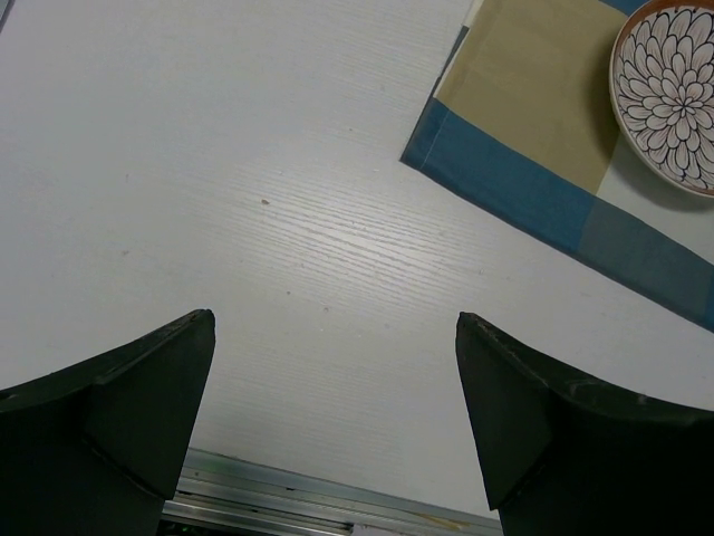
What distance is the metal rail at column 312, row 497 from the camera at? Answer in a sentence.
The distance from the camera to the metal rail at column 312, row 497 is 34.9 cm.

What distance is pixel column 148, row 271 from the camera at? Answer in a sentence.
The distance from the camera to pixel column 148, row 271 is 35.3 cm.

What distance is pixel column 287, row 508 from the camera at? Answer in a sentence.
The distance from the camera to pixel column 287, row 508 is 34.5 cm.

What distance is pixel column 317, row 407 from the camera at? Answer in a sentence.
The distance from the camera to pixel column 317, row 407 is 35.7 cm.

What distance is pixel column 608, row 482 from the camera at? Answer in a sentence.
The distance from the camera to pixel column 608, row 482 is 6.2 cm.

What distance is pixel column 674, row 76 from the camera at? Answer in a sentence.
The distance from the camera to pixel column 674, row 76 is 43.7 cm.

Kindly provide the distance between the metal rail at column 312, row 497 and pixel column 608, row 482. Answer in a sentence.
Pixel column 608, row 482 lies at a distance from the metal rail at column 312, row 497 of about 33.0 cm.

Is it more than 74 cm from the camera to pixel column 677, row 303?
no

